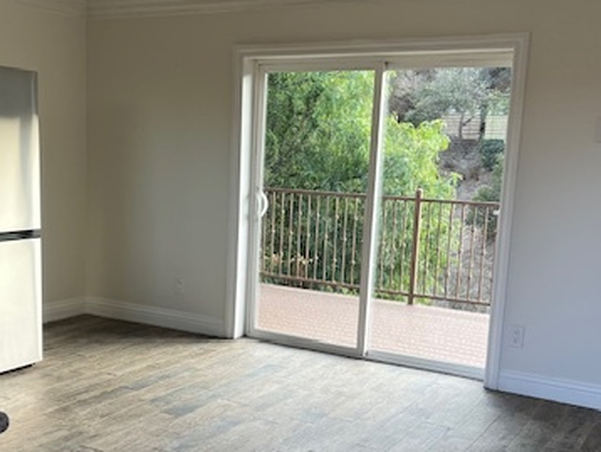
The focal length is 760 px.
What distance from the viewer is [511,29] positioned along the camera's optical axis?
4.38 meters

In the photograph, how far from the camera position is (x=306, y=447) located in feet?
11.5

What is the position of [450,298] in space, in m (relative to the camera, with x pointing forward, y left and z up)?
(5.32, -1.03, -0.50)

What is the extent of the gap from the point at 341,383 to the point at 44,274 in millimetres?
2451

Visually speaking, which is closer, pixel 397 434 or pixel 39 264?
pixel 397 434

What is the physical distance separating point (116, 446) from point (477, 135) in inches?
110

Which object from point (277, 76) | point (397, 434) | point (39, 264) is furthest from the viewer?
point (277, 76)

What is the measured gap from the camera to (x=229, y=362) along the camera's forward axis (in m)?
4.81

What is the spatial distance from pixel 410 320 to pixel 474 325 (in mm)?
445

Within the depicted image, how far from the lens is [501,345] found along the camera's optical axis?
4490 mm

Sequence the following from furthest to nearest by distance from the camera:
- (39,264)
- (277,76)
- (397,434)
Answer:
(277,76)
(39,264)
(397,434)

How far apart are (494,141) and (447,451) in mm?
1963

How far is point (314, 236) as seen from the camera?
5.34m

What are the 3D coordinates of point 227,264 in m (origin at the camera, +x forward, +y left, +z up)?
(5.36, 0.52, -0.28)

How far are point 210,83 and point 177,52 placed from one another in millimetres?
361

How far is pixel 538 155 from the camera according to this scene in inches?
171

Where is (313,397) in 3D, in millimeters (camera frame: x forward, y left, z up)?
(4210, -69, -960)

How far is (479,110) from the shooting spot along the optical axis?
4.67m

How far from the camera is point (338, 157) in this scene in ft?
16.8

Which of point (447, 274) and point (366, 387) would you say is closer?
point (366, 387)

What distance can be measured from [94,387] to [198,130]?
206 cm

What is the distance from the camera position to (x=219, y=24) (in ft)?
17.3

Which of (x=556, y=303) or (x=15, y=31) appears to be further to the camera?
(x=15, y=31)
